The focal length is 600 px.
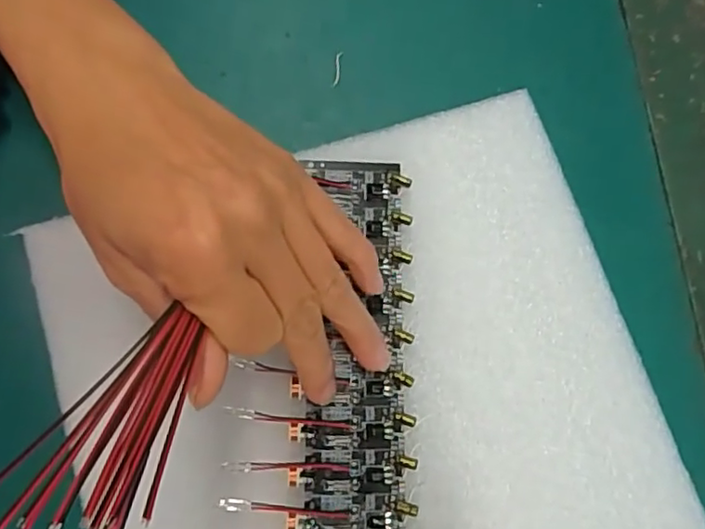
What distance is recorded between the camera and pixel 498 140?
0.258m

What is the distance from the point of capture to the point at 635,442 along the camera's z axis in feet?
0.750

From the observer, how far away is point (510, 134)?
25.9 cm

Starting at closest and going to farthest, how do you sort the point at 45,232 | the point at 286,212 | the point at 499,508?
the point at 286,212 → the point at 499,508 → the point at 45,232

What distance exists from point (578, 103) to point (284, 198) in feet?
0.550

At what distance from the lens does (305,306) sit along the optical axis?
0.193 meters

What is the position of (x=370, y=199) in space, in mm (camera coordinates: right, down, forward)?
(7, -27, 246)

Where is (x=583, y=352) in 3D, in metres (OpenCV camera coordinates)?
(0.093, 0.035, 0.237)

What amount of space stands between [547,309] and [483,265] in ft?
0.103

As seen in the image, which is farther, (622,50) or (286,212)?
(622,50)

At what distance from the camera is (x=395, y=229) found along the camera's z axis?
0.244m

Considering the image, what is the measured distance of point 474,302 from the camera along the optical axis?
24.2 centimetres

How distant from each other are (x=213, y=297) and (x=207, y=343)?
15mm

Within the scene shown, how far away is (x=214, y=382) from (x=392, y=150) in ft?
0.409

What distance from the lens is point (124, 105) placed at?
188mm

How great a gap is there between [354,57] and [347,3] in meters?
0.026

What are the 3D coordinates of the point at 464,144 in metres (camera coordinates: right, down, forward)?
(0.049, -0.052, 0.258)

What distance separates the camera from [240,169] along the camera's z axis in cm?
18.2

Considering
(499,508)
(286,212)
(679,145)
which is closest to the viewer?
(286,212)

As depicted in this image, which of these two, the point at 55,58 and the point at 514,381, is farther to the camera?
the point at 514,381

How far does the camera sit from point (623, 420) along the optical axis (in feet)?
0.756

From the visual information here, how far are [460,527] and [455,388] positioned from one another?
0.167 ft

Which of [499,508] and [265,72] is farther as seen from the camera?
[265,72]
